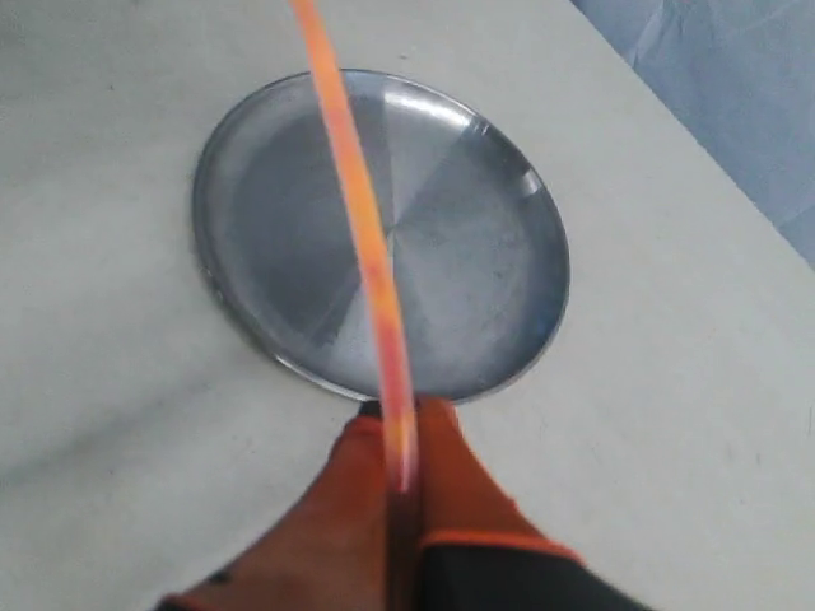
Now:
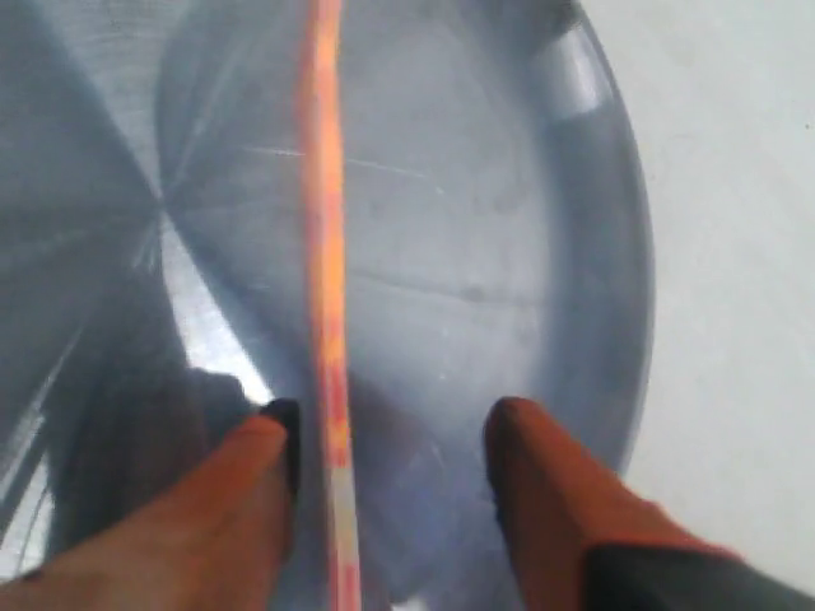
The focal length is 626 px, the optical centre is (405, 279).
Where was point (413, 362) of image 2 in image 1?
[475, 300]
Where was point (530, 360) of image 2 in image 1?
[520, 309]
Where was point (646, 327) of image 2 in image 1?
[567, 301]
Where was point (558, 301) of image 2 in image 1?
[532, 291]
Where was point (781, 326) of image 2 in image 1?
[639, 323]
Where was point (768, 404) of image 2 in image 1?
[631, 351]
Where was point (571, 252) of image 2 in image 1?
[538, 275]
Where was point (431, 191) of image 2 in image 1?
[483, 247]
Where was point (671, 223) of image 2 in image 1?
[585, 274]
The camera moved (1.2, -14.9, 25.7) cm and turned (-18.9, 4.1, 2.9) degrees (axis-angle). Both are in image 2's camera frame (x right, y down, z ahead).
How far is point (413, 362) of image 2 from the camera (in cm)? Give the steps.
Same point in image 1: (475, 300)
Lens distortion: small
Without the rotation = (475, 300) rotated by (18.9, -4.1, -2.9) degrees = (427, 86)
Parallax in y = 86 - 362 = -276 px
Pixels from centre = 86 - 279 = -193 px
Depth = (focal length * move down - pixels from centre * move ahead) / parallax = (626 * (-14.9) - (-193) * 25.7) / (-276) = (-9327.4 - (-4960.1)) / (-276) = -4367.3 / (-276) = 15.8 cm
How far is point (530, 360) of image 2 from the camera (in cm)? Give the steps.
Same point in image 1: (520, 309)
Lens distortion: small
Without the rotation = (520, 309) rotated by (18.9, -4.1, -2.9) degrees = (474, 93)
Parallax in y = 93 - 360 = -267 px
Pixels from centre = 93 - 279 = -186 px
Depth = (focal length * move down - pixels from centre * move ahead) / parallax = (626 * (-14.9) - (-186) * 25.7) / (-267) = (-9327.4 - (-4780.2)) / (-267) = -4547.2 / (-267) = 17.0 cm
